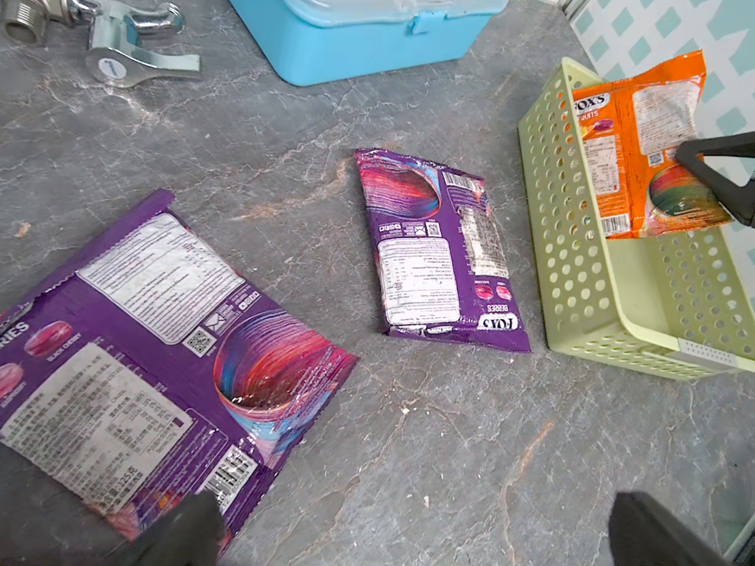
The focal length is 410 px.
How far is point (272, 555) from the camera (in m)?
0.219
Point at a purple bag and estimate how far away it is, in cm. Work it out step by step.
Position in the image: (133, 352)
Endpoints: (36, 292), (282, 465)
Size in pixels = √((282 - 36)² + (465 - 292)²) = 301 px
True size ≈ 14.4 cm
Depth = focal length · true size / size in pixels = 410 · 14.4 / 301 = 19.6 cm
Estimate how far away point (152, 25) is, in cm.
29.3
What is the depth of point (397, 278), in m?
0.303
